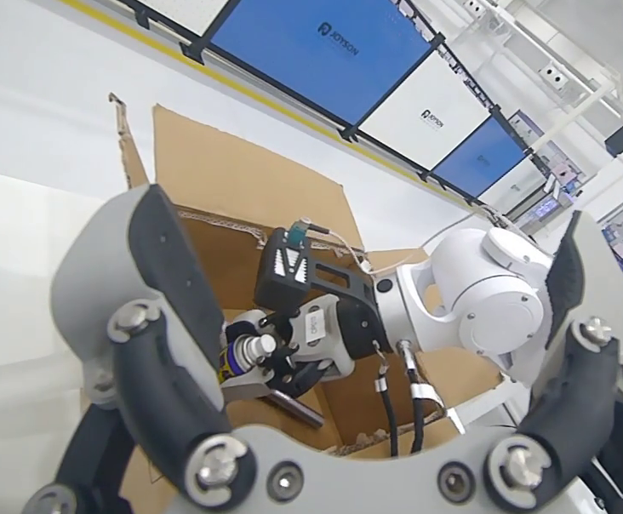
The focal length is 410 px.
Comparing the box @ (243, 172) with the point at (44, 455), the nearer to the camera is the point at (44, 455).
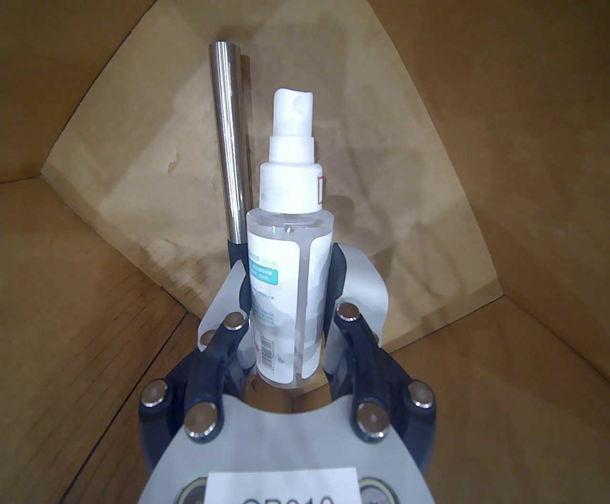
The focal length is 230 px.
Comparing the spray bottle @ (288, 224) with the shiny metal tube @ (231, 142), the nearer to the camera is the spray bottle.
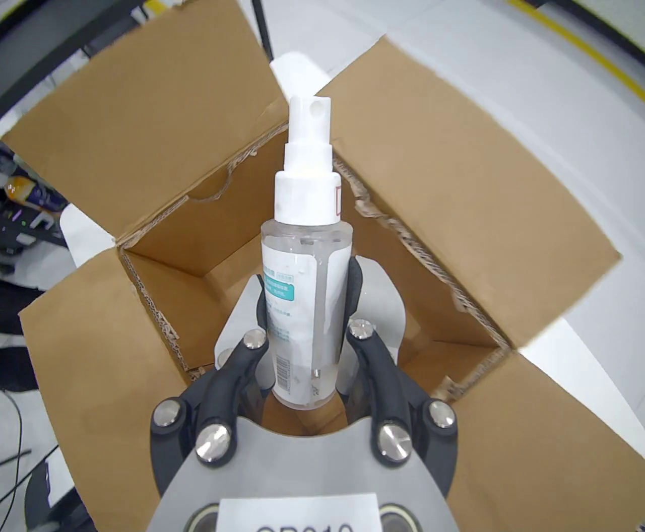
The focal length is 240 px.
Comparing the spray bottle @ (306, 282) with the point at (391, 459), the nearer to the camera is the point at (391, 459).
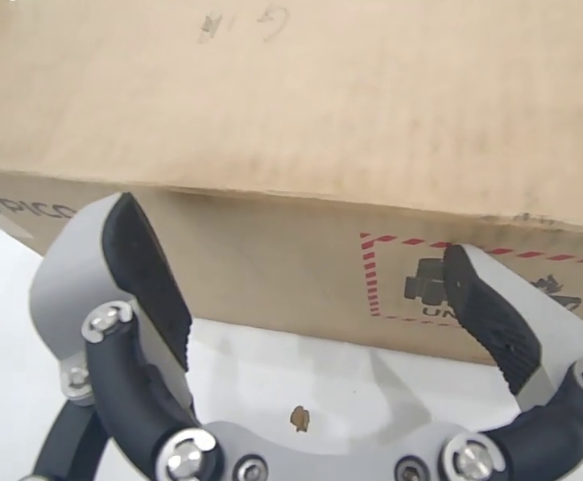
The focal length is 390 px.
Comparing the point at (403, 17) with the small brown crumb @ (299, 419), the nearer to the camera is the point at (403, 17).
